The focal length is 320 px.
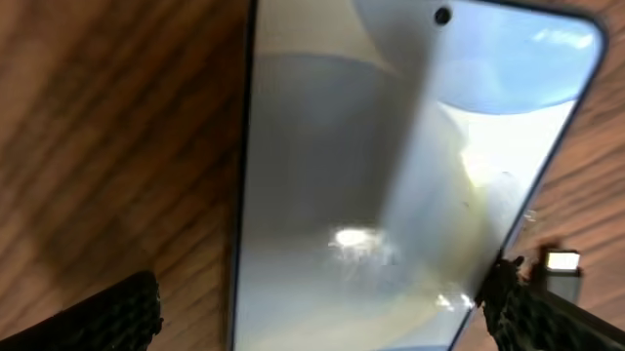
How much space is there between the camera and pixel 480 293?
0.102m

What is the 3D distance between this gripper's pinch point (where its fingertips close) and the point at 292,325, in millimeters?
18

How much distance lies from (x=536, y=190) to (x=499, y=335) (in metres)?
0.043

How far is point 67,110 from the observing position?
0.246 ft

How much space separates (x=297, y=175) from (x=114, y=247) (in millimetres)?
59

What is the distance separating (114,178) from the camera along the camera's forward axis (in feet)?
0.273

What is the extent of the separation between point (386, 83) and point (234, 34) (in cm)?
3.5

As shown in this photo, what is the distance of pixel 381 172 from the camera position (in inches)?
3.19

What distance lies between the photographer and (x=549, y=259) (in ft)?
0.326

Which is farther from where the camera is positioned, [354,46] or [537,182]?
[537,182]

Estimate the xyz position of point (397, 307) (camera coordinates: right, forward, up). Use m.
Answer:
(0.027, 0.100, -0.041)

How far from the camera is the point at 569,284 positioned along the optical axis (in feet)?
0.337

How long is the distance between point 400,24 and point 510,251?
79mm

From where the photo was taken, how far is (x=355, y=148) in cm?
7.8

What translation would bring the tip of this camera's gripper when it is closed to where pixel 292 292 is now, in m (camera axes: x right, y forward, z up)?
(-0.006, 0.002, -0.002)

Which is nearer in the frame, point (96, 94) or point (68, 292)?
point (96, 94)

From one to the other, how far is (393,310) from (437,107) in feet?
0.211

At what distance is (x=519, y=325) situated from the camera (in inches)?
3.20

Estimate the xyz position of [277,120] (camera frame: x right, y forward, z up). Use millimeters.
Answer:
(-9, 76, 13)

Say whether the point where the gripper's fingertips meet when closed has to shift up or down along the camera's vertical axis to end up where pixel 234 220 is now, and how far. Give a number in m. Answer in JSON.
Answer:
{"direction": "up", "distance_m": 0.021}

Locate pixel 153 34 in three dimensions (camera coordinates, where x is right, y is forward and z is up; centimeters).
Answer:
(-3.5, 6.9, 3.1)

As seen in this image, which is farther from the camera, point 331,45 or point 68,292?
point 68,292

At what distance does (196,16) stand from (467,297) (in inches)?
4.33

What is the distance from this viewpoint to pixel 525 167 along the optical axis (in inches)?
3.26

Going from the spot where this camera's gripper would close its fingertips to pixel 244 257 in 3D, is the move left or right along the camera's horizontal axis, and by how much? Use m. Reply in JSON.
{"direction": "left", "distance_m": 0.019}
